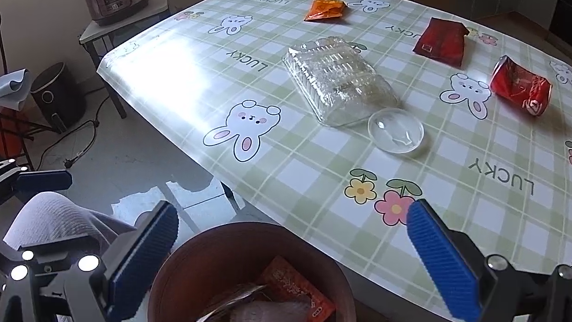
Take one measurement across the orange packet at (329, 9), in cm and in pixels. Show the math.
Real size ≈ 7.4 cm
Edge pixels: (309, 9), (345, 9)
Apparent size = 345 - 309 = 36 px
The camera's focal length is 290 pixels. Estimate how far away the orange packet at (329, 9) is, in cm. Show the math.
Distance from the camera = focal length · real size / apparent size = 290 · 7.4 / 36 = 59.6 cm
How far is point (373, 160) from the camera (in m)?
0.30
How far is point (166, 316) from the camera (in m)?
0.29
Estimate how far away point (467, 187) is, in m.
0.26
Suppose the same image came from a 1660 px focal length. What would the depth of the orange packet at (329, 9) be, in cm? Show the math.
Distance from the camera = focal length · real size / apparent size = 1660 · 7.4 / 36 = 341.2 cm
